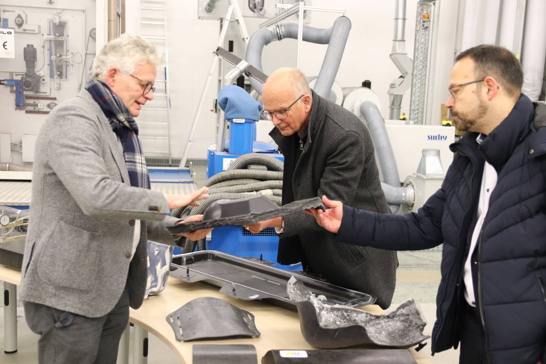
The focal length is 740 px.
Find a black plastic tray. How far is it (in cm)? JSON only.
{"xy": [257, 280], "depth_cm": 318.5}
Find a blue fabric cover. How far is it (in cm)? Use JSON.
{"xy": [239, 103], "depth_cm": 440.7}
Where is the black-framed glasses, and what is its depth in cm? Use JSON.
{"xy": [279, 112], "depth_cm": 312.5}
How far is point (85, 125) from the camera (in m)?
2.546
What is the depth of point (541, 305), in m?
2.521
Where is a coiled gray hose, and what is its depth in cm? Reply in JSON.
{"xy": [236, 188], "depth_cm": 416.7}
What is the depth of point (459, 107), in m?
2.664
